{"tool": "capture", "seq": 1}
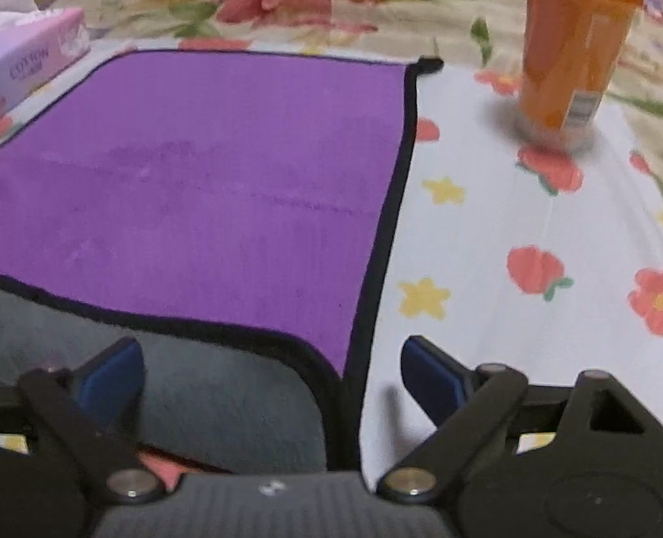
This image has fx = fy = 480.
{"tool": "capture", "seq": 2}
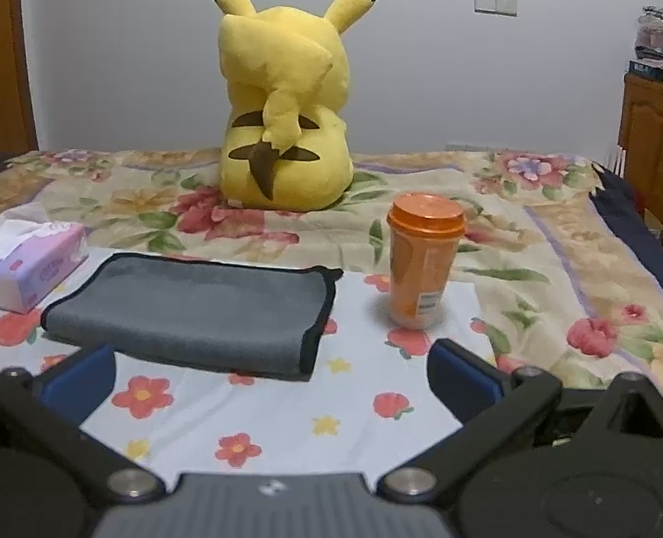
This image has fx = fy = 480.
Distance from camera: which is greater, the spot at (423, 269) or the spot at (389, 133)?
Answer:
spot at (389, 133)
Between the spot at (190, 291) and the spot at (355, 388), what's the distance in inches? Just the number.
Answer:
9.3
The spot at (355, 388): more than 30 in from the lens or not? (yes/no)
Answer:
no
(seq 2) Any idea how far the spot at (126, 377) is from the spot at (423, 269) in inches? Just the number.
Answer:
12.5
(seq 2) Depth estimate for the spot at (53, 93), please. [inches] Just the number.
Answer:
70.1
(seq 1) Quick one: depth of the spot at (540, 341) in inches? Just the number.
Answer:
7.9
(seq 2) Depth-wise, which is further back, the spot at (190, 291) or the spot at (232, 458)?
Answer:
spot at (190, 291)
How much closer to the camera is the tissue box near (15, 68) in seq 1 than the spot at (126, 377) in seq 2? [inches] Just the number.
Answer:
3.7
